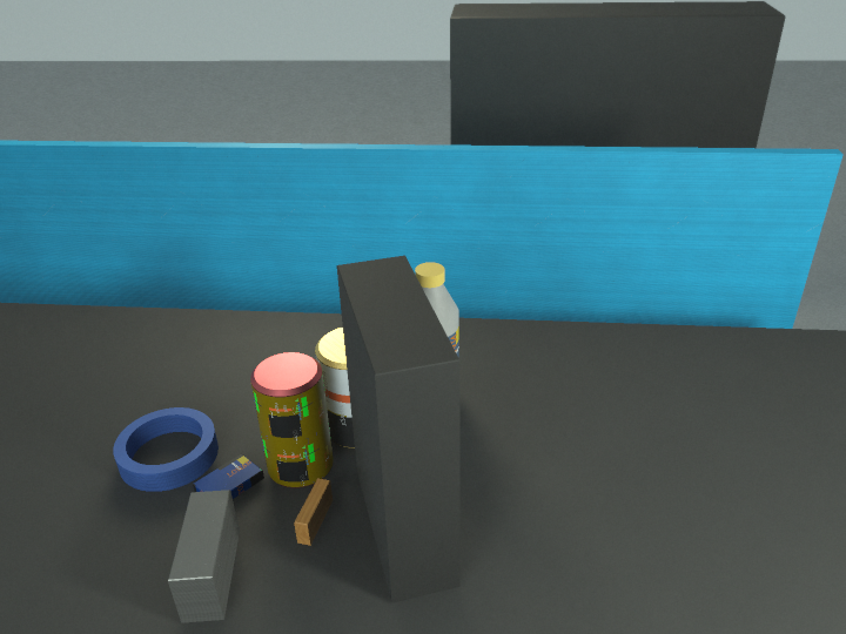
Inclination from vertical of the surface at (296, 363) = 90°
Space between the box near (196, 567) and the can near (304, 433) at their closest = 6.1 cm
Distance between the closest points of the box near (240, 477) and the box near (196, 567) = 2.7 cm
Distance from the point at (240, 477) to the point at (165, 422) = 12.6 cm
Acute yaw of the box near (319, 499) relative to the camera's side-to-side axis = 75°
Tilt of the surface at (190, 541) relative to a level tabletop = 0°
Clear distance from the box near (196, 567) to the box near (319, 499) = 5.4 cm
